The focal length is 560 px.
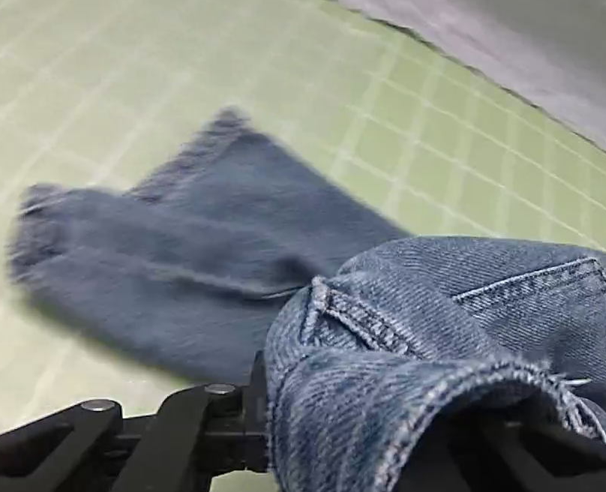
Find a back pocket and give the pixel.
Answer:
[561, 310]

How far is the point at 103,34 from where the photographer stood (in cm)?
35.8

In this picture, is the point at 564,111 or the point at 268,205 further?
the point at 564,111

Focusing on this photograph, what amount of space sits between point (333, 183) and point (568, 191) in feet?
0.706

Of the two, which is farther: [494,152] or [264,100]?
[494,152]

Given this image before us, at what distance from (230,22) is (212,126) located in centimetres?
12.0

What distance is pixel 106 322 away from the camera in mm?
251

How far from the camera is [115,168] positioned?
0.307 metres

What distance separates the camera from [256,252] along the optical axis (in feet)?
0.935

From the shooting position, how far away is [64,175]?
29.4 cm

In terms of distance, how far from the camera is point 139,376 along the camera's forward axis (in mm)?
253

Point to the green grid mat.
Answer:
[66, 77]

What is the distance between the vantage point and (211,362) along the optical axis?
0.832 feet

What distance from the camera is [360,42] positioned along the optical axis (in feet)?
1.416

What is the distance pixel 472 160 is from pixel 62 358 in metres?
0.307

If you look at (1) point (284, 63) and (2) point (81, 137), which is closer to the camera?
(2) point (81, 137)

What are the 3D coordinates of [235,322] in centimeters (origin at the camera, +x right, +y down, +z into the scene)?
(-3.3, 3.7, 26.6)

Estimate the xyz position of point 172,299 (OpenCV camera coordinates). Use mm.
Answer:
(-63, 26, 265)
